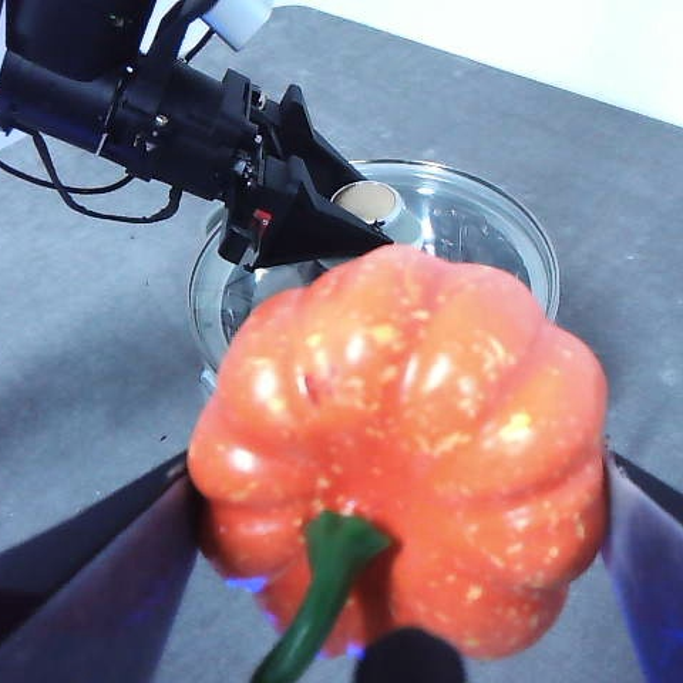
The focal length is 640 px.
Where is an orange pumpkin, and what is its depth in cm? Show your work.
Position in the image: (403, 429)
Endpoints: (190, 446), (602, 455)
Apparent size = √((602 − 190)² + (455 − 446)²) = 412 px
True size ≈ 6.8 cm
Depth = focal length × true size / apparent size = 640 × 6.8 / 412 = 10.6 cm
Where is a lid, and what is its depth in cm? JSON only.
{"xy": [495, 235], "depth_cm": 46.9}
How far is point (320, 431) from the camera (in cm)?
9.8
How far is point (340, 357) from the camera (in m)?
0.097
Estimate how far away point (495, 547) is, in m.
0.089
